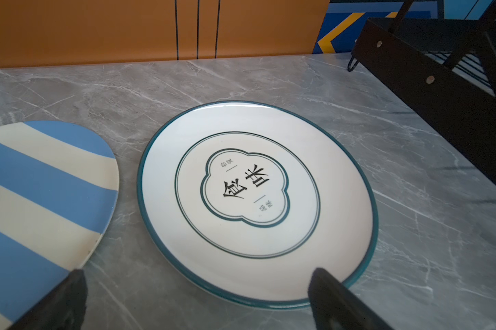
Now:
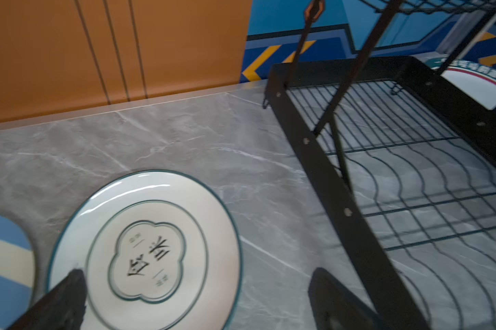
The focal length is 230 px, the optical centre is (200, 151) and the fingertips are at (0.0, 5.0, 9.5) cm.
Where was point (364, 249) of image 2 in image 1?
out of view
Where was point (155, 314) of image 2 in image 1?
[263, 238]
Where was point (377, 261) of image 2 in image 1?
out of view
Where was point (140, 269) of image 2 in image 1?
[237, 191]
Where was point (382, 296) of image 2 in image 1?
out of view
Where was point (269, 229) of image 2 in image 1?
[385, 175]
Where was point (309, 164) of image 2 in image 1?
[435, 104]
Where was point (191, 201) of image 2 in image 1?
[290, 135]
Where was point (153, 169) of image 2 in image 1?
[243, 101]
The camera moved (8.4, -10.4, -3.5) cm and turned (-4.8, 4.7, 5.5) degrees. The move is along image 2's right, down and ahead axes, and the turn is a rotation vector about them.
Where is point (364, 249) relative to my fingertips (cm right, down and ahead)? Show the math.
In image 1: out of view, so can't triangulate
Depth by eye ≈ 22.5 cm
Right of the camera ≈ 16.1 cm
Down from the camera ≈ 9.1 cm
From the fingertips = (right, down, depth) - fingertips = (16.1, 9.1, 22.5) - (0.0, 5.0, 9.5) = (16.1, 4.1, 13.0) cm
Between the fingers? no
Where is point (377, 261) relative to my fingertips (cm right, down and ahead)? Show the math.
In image 1: out of view, so can't triangulate
Depth by eye ≈ 20.9 cm
Right of the camera ≈ 16.1 cm
Down from the camera ≈ 9.4 cm
From the fingertips = (right, down, depth) - fingertips = (16.1, 9.4, 20.9) - (0.0, 5.0, 9.5) = (16.1, 4.4, 11.4) cm
Between the fingers? no
